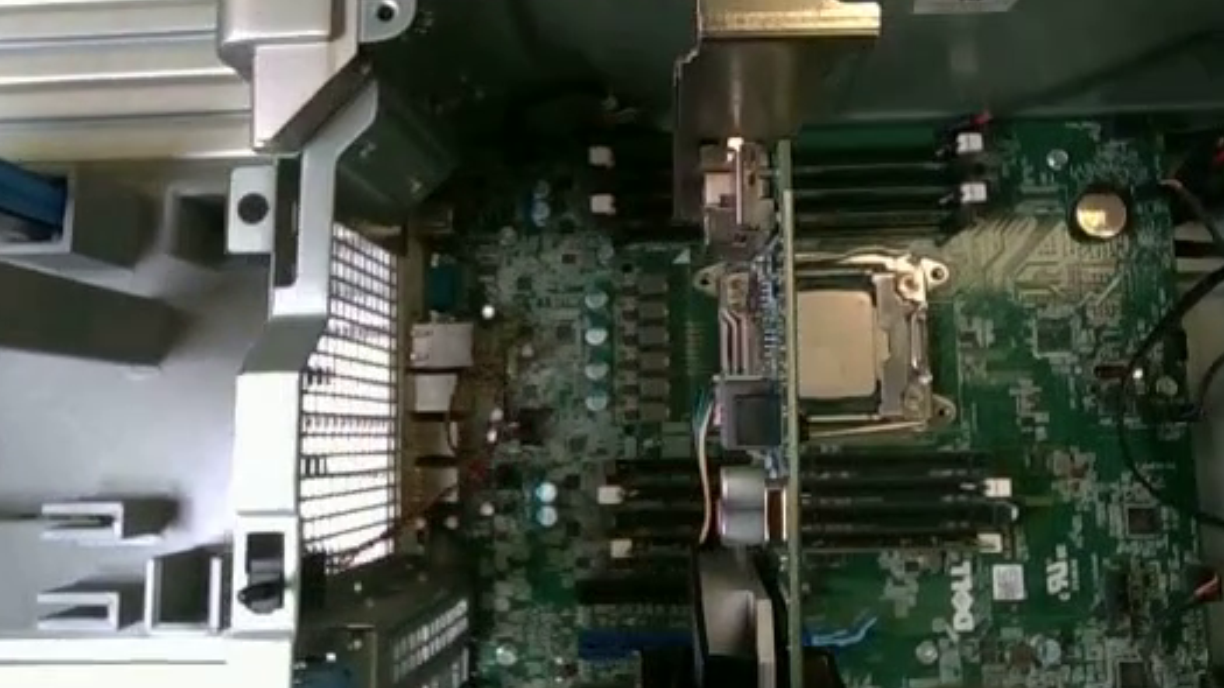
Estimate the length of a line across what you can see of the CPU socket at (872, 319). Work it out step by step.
Physical size ≈ 7.0 cm
Edge pixels: (869, 252), (877, 424)
Size in pixels = √((877 − 869)² + (424 − 252)²) = 172 px
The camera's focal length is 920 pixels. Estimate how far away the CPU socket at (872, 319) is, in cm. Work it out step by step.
Depth = focal length × physical size ÷ size in pixels = 920 × 7.0 ÷ 172 = 37.4 cm
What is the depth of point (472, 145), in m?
0.387
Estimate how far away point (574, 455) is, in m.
0.374
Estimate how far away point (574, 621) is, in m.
0.367
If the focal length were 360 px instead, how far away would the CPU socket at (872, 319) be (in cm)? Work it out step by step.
Depth = focal length × physical size ÷ size in pixels = 360 × 7.0 ÷ 172 = 14.7 cm
